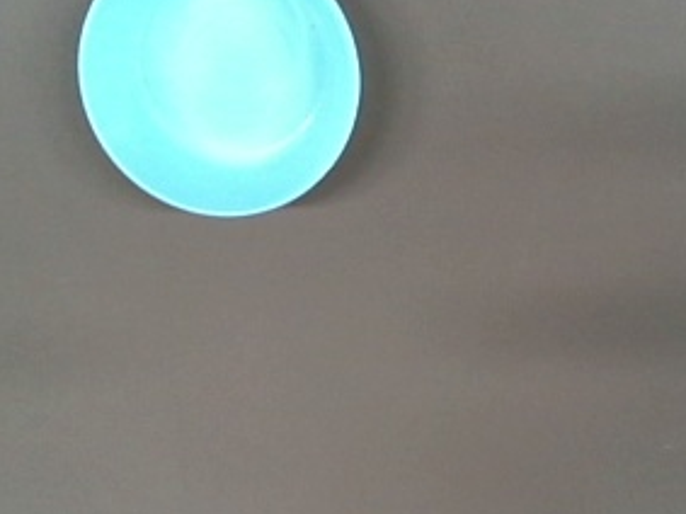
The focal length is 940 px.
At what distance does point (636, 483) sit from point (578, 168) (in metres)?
0.192

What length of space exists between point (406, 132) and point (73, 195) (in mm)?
167

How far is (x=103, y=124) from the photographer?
0.428 meters

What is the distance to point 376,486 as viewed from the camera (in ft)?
1.736

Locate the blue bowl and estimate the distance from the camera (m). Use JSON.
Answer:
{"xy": [216, 71], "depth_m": 0.454}

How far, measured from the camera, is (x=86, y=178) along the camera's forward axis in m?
0.473

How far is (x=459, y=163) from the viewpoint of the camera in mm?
466

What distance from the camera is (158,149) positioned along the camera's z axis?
0.453m

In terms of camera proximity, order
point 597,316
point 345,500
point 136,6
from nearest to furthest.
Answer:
1. point 136,6
2. point 597,316
3. point 345,500

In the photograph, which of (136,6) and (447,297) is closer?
(136,6)

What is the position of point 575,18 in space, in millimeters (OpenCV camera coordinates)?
(109, -110, 441)

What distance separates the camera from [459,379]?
50.5 centimetres

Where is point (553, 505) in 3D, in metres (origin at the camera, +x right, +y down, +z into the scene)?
(0.123, 0.145, 0.532)

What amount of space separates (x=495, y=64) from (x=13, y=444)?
331 millimetres

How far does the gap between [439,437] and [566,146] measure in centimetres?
17.4

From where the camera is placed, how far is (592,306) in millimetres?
489

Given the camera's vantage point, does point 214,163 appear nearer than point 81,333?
Yes

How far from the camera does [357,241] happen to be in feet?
1.577
